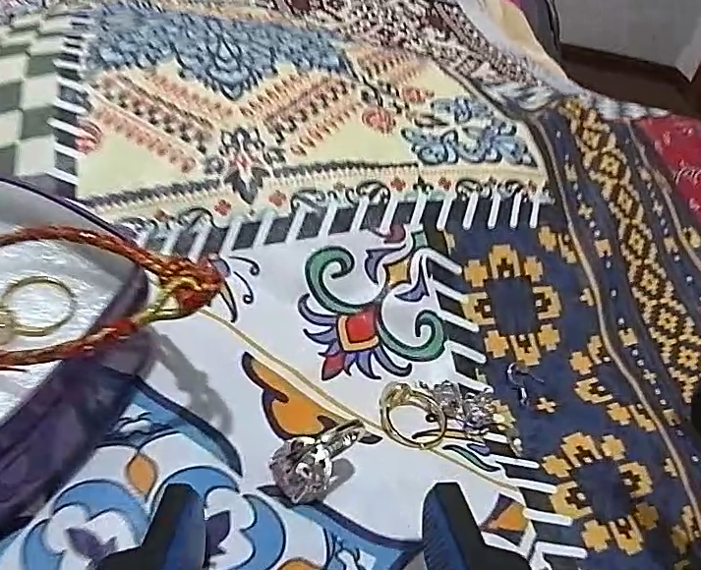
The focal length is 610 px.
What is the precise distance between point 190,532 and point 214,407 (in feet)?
0.161

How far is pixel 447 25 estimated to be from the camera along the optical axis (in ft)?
1.839

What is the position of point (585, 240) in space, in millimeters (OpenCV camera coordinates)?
(91, -19, 222)

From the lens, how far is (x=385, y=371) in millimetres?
175

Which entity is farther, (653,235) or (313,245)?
(653,235)

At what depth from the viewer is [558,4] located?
162.6 centimetres

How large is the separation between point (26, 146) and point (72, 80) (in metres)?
0.032

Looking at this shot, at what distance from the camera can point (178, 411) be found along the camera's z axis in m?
0.145

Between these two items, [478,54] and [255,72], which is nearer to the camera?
[255,72]

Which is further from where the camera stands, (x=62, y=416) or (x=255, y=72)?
(x=255, y=72)

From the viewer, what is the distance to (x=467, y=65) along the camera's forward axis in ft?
1.624

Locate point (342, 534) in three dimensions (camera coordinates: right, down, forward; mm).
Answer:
(-1, 58, 134)

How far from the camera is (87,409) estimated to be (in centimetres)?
12.9

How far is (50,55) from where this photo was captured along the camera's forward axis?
7.75 inches

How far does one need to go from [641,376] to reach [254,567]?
15.2 cm

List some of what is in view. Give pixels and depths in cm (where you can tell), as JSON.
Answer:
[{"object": "patchwork bedspread", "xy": [275, 109], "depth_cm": 20.4}, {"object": "silver ring", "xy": [315, 468]}, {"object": "gold ring", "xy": [413, 414]}, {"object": "braided red-and-gold cord bracelet", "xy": [79, 276]}]

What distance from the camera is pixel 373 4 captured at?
0.522 m

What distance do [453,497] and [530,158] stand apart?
0.499 feet
